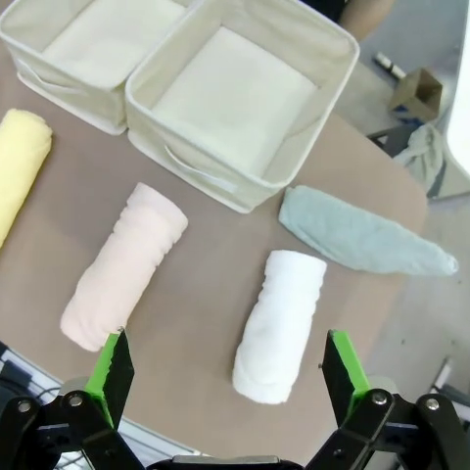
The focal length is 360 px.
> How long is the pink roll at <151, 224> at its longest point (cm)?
21.2 centimeters.
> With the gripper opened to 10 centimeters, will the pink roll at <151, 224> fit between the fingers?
Yes.
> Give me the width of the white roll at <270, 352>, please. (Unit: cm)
8.5 centimeters.
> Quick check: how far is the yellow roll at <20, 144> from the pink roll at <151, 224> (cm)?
20.9 centimeters.
